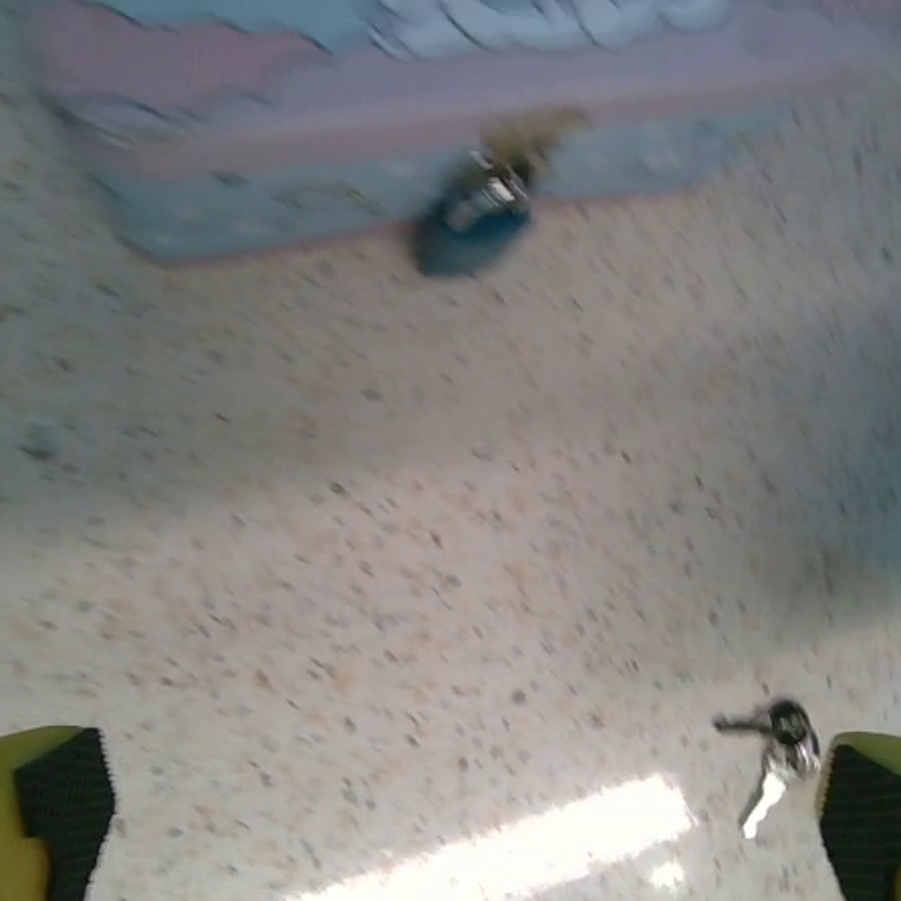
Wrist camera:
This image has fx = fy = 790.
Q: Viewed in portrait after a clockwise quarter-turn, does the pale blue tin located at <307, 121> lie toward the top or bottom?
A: Top
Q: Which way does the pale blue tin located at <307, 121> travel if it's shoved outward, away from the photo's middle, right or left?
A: Left
